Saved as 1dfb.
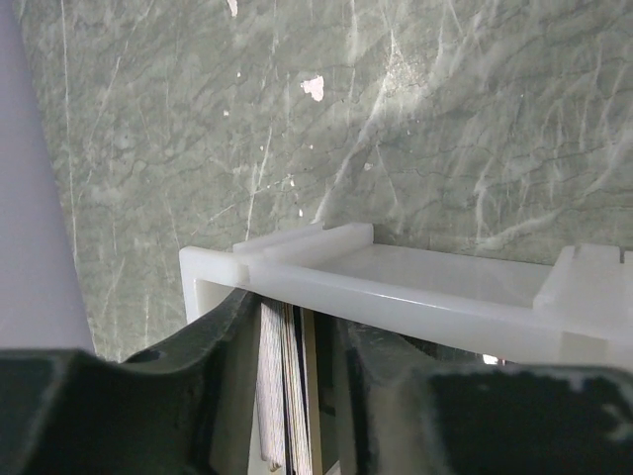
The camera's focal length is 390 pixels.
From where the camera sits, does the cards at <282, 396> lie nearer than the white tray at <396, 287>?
nope
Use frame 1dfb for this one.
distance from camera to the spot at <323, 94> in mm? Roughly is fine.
182 mm.
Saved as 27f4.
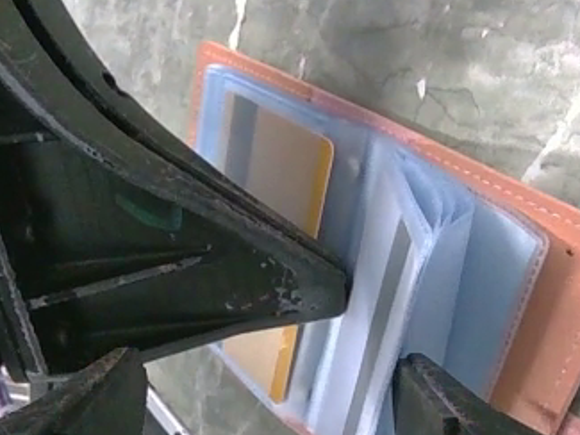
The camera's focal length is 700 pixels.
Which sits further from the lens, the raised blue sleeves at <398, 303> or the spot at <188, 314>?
The more distant is the spot at <188, 314>.
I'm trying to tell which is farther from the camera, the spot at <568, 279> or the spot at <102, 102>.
The spot at <102, 102> is deeper.
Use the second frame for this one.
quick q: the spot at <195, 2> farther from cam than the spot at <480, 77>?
yep
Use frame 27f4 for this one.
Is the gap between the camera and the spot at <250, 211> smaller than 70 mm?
nope
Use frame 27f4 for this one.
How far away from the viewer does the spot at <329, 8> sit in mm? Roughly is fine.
That's 196 mm.
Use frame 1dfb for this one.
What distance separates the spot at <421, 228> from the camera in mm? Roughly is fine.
Estimated at 167 mm.
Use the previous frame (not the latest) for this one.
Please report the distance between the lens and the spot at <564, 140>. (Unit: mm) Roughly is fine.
Roughly 131 mm.
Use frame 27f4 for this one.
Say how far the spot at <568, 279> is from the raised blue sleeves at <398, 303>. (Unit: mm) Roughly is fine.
Close to 35 mm.
